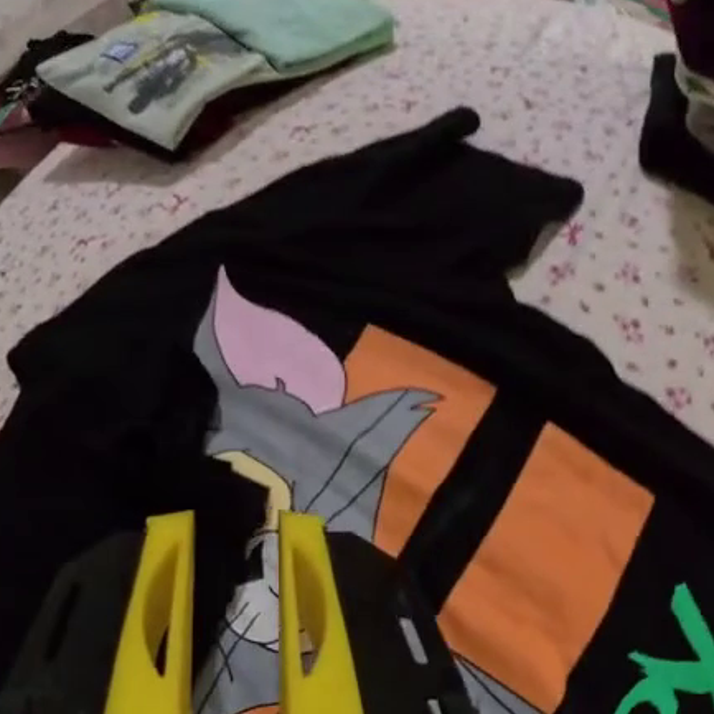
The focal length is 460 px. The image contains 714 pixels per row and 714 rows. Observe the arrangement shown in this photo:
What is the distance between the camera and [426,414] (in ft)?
0.74

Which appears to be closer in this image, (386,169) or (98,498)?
(98,498)

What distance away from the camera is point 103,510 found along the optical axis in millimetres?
213

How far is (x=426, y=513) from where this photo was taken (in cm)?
19.8

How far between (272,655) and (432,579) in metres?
0.08

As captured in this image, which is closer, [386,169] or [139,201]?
[386,169]

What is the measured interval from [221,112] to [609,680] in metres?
0.53

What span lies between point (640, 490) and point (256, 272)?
24.4 cm

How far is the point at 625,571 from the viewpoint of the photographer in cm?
17.5

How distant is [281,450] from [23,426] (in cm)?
18.6

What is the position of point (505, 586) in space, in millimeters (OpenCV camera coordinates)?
(67, 89, 177)

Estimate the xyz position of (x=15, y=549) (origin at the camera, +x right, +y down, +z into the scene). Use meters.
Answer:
(-0.201, 0.104, 0.204)

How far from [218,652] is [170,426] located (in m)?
0.12

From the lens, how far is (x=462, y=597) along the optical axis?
0.574ft

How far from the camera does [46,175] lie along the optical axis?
52.6 cm

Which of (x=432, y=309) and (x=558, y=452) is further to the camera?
(x=432, y=309)

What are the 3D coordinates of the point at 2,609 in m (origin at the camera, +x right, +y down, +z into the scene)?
(-0.203, 0.134, 0.182)

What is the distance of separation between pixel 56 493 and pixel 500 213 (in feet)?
1.08

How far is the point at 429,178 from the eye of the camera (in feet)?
1.10

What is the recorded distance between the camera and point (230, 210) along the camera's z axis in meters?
0.35

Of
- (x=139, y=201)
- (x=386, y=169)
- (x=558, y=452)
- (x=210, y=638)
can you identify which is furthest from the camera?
(x=139, y=201)

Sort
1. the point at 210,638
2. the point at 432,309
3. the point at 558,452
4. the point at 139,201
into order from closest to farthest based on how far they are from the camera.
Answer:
the point at 210,638 → the point at 558,452 → the point at 432,309 → the point at 139,201

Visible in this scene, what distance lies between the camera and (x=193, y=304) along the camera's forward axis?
0.29m
